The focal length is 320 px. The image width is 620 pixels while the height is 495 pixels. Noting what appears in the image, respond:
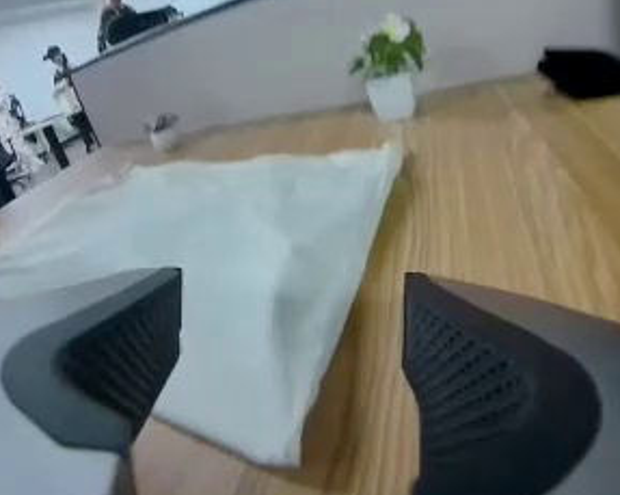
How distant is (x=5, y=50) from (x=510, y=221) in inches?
268.11

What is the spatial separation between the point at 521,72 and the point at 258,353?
573 mm

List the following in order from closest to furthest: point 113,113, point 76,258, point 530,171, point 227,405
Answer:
point 227,405, point 530,171, point 76,258, point 113,113

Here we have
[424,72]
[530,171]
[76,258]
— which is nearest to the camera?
[530,171]

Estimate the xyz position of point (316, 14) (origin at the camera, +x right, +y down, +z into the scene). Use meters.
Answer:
(0.016, -0.397, 0.468)

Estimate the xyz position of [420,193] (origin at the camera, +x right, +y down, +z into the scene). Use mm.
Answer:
(105, -47, 307)

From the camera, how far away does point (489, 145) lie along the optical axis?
1.080 feet

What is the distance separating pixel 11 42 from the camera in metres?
3.53

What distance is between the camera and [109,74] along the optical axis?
0.68 metres

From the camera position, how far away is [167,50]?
0.59 m

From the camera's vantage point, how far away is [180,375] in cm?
20.6

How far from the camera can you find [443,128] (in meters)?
0.39

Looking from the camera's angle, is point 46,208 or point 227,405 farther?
point 46,208

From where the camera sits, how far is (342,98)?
0.57 metres

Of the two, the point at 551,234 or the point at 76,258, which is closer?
the point at 551,234

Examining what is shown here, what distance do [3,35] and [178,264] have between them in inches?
261.96

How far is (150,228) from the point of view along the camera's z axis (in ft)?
1.17

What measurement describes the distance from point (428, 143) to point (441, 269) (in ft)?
0.66

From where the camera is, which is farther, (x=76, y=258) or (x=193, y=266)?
(x=76, y=258)

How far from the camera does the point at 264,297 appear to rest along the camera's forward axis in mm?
240

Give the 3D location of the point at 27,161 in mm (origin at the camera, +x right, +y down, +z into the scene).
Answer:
(-4203, -921, 3843)

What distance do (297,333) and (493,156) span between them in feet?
0.86

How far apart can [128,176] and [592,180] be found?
627 mm
